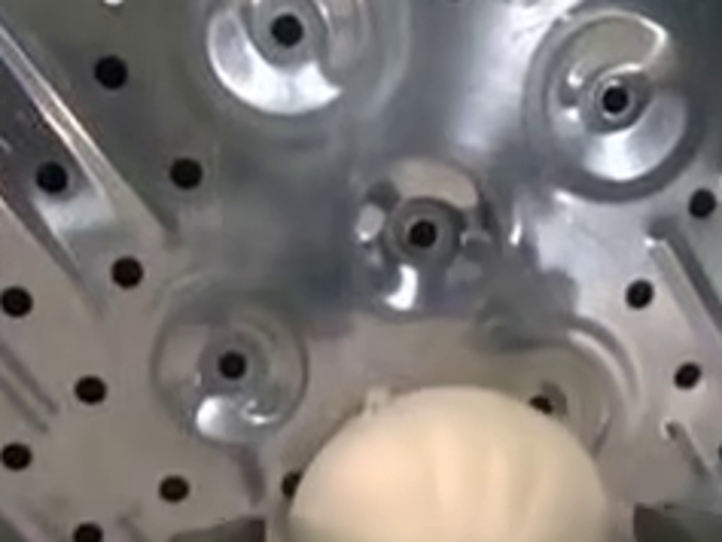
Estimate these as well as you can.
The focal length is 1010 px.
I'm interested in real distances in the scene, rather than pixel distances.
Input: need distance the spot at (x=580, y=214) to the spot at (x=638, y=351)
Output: About 0.040 m, straight-line.
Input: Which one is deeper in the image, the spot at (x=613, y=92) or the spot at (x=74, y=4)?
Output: The spot at (x=74, y=4) is the farther one.
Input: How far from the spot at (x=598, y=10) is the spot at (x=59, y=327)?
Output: 0.142 m or so.
